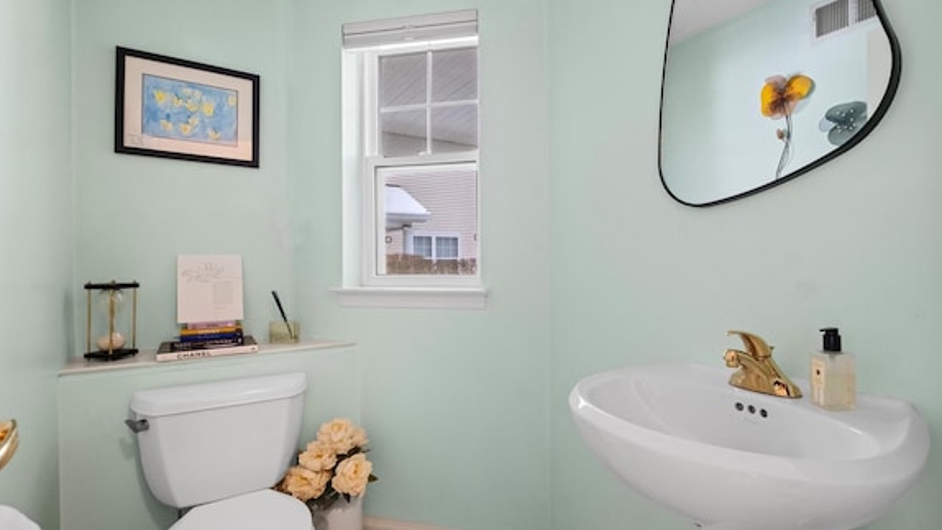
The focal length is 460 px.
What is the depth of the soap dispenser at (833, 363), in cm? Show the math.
Opposite edges: (833, 327), (833, 410)
Actual size ≈ 14.4 cm
Apparent size = 410 − 327 = 83 px
Distance from the camera = focal length × actual size ÷ apparent size = 460 × 14.4 ÷ 83 = 79.8 cm
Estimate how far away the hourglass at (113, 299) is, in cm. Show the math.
Opposite edges: (111, 280), (111, 361)
Actual size ≈ 27.7 cm
Apparent size = 361 − 280 = 81 px
Distance from the camera = focal length × actual size ÷ apparent size = 460 × 27.7 ÷ 81 = 157.3 cm
